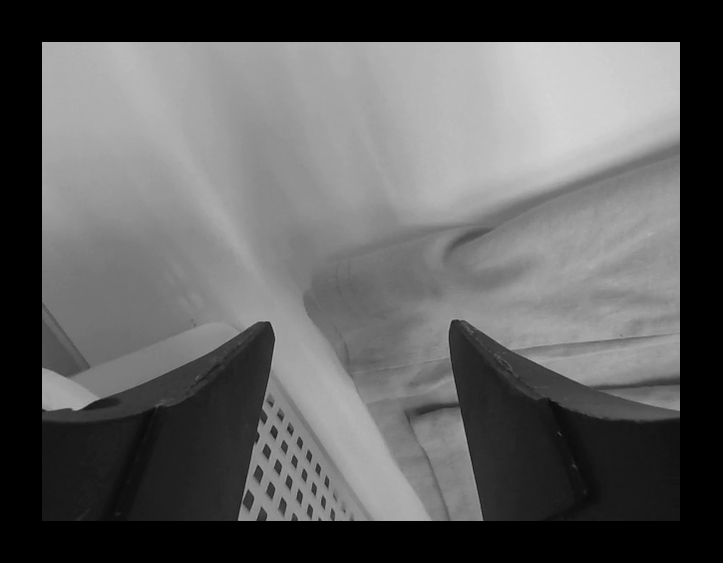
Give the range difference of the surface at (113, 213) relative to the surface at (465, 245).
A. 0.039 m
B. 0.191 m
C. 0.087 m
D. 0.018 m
A
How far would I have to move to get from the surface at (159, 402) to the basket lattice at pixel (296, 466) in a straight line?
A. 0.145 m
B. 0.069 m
A
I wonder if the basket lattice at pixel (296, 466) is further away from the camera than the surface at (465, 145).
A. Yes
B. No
A
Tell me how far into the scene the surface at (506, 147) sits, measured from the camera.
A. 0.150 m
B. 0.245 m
A
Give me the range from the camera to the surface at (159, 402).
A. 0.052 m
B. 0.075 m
B
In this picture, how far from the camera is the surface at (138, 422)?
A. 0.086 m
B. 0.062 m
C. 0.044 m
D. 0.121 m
B
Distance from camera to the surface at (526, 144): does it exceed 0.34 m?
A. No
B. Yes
A
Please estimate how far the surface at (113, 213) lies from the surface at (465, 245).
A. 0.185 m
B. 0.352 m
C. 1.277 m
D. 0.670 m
A
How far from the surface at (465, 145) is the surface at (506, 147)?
0.016 m.
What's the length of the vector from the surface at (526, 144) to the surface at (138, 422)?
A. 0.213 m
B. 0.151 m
B
